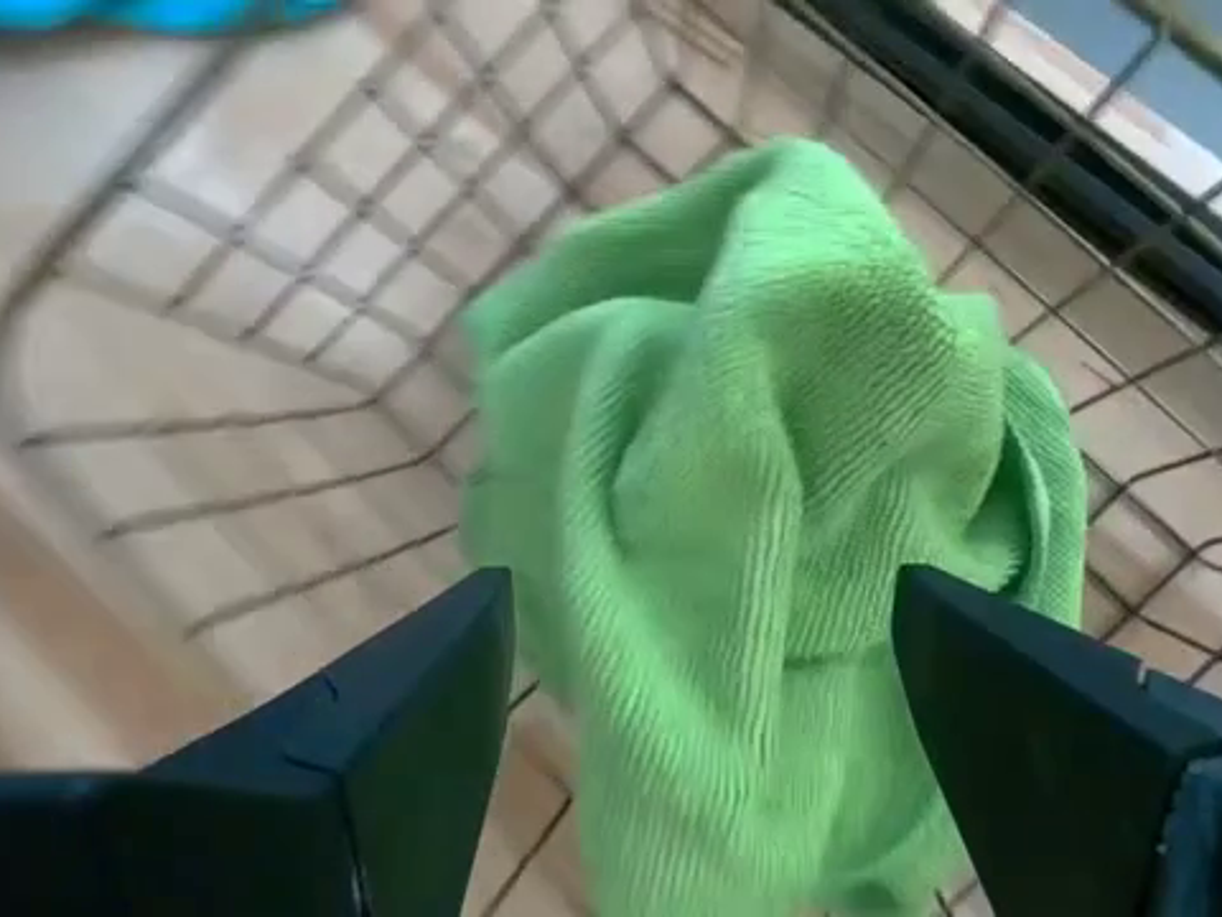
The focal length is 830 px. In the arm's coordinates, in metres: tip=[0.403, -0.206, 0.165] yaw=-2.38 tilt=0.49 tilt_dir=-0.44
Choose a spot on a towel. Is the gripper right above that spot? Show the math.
Towel: at (775, 485)
Spot straight below the gripper: (743, 579)
Offset right in the image ≈ 0.007 m
Offset up in the image ≈ 0.017 m
Image right, in the arm's axes = (cos(yaw), sin(yaw)) = (cos(-2.38), sin(-2.38)) = (-0.724, -0.690)
Image up, in the arm's axes = (-sin(yaw), cos(yaw)) = (0.690, -0.724)
Move = offset right × image right + offset up × image up = 0.007 × (-0.724, -0.690) + 0.017 × (0.690, -0.724) = (0.007, -0.017) m
New position = tip + move = (0.403, -0.206) + (0.007, -0.017) = (0.410, -0.223) m
Distance to move = √(0.007² + (-0.017)²) = 0.018 m
Lined up (within 0.02 m)? 0.018 < 0.02, so yes
